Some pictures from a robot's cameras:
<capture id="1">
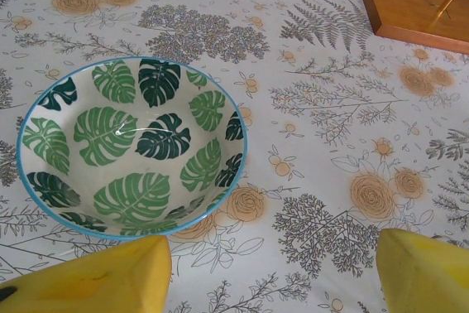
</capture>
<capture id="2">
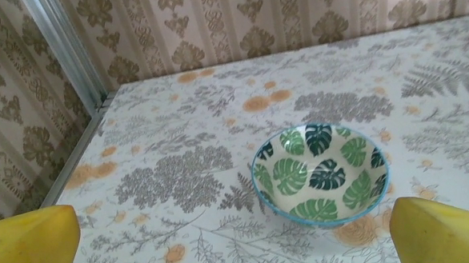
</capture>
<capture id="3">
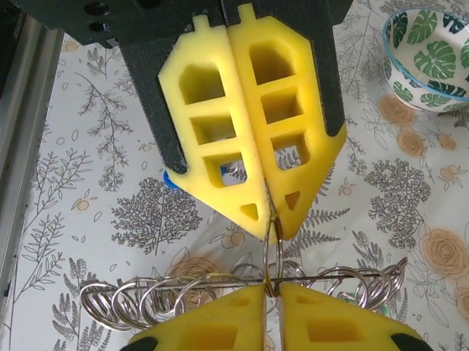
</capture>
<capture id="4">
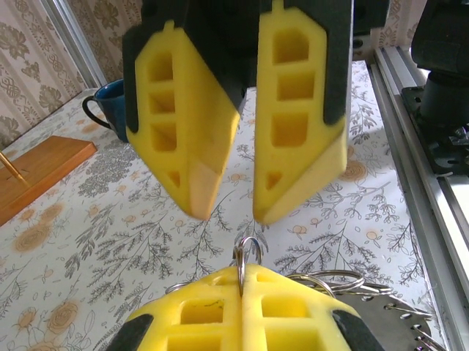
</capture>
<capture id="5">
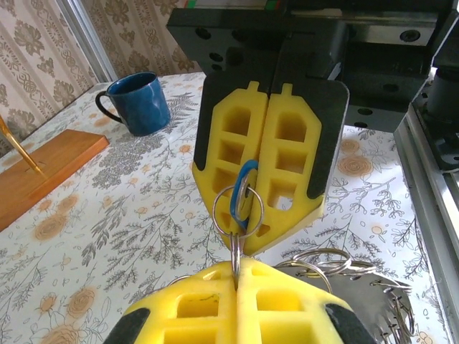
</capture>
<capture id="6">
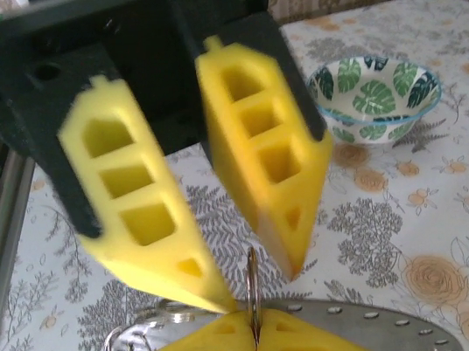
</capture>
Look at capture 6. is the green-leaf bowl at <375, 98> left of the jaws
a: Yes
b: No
b

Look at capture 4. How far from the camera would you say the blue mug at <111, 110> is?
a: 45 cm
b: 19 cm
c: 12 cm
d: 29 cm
a

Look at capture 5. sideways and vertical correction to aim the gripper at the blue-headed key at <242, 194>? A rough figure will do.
right 0 cm, up 2 cm

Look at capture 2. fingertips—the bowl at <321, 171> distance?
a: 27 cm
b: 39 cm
a

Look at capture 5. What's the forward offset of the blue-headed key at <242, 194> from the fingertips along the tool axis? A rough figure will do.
2 cm

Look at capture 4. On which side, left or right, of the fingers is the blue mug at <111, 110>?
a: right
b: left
b

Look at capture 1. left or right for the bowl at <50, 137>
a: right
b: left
b

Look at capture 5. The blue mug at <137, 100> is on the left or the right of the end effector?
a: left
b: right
a

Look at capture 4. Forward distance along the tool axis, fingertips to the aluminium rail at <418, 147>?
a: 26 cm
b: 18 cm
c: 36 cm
a

